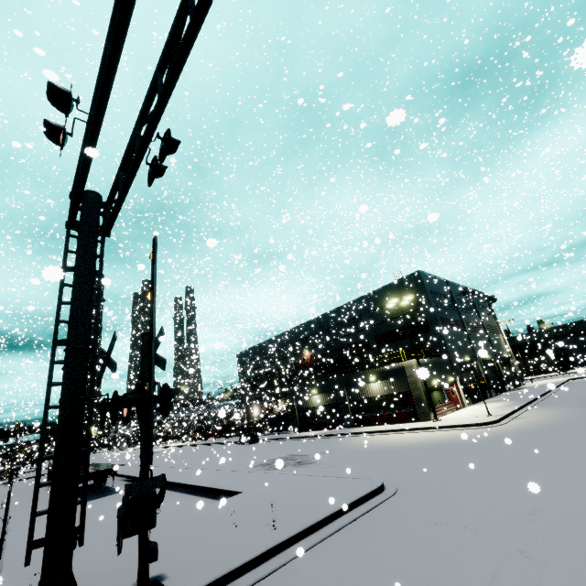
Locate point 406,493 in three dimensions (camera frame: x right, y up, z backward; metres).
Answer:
(3.63, -6.37, -9.33)

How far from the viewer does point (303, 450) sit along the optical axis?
21.6 m

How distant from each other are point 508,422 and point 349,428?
44.8ft

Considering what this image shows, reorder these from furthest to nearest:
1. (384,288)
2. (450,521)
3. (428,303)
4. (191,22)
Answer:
1. (384,288)
2. (428,303)
3. (450,521)
4. (191,22)

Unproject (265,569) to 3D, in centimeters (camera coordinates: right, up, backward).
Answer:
(-59, -584, -620)

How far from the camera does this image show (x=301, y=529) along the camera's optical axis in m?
7.32

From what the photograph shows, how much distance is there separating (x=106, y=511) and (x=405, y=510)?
15.4m

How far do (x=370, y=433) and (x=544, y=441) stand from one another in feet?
42.9

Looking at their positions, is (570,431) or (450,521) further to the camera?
(570,431)

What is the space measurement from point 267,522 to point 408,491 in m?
4.61

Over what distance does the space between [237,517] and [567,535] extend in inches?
319

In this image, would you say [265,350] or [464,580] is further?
[265,350]

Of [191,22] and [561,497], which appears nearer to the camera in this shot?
[191,22]

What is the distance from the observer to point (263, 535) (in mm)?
7434

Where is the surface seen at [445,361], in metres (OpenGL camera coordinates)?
(15.41, -6.89, -29.61)

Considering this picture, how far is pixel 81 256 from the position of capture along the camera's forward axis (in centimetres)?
712

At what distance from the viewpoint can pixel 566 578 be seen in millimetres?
4504

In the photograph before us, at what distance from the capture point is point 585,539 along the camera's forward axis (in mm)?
5363

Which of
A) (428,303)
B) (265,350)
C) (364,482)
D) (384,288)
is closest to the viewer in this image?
(364,482)

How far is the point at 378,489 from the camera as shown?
952 centimetres

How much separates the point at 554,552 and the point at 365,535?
3.65 metres

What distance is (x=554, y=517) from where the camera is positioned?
6.30 meters

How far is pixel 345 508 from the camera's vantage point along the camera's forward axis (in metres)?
5.25
